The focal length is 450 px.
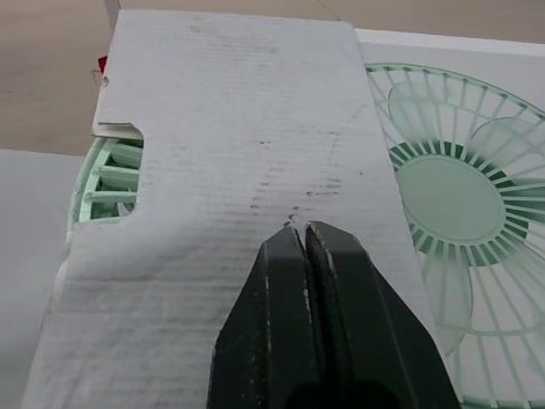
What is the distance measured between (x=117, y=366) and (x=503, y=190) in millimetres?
101

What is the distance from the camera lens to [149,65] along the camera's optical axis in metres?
0.129

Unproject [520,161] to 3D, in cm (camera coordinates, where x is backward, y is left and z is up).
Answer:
(-12.5, -6.8, 1.2)

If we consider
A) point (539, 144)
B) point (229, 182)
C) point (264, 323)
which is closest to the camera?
point (264, 323)

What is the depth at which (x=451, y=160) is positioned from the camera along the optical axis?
0.122m

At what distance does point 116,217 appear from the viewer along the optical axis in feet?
0.344

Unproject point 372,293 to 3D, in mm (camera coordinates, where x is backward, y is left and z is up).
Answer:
(-67, -15, -13)

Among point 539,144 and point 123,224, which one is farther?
point 539,144

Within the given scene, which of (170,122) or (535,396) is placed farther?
(170,122)

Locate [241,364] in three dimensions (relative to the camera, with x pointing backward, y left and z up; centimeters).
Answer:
(-6.1, 0.4, -2.1)

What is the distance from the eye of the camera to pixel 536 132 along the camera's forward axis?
133 mm

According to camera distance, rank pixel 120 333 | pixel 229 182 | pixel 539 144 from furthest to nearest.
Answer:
pixel 539 144
pixel 229 182
pixel 120 333

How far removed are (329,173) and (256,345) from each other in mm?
60

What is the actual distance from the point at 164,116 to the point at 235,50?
0.112ft

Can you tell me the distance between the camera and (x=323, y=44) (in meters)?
0.144

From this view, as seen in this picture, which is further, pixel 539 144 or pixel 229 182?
pixel 539 144

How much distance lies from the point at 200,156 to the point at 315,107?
0.036 m

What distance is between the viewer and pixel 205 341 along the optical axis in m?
0.089

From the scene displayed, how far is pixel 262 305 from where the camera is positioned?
0.221 ft

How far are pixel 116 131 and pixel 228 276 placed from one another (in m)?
0.048

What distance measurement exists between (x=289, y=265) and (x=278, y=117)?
0.192ft

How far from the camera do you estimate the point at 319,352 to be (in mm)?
63

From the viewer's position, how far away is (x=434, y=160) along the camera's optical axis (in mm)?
121
